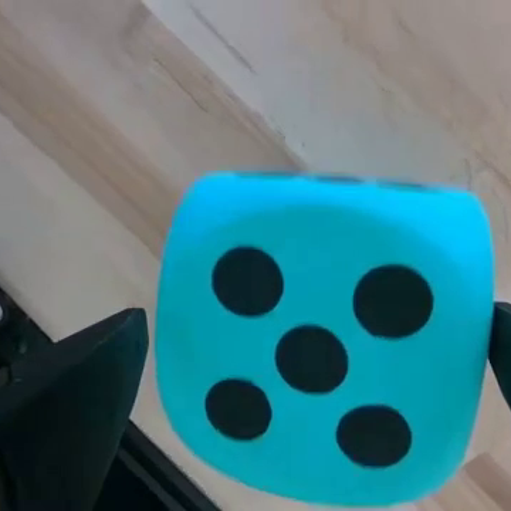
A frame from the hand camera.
Q1. how far to the teal die located at [321, 334] from the fingertips
A1. 0.4 cm

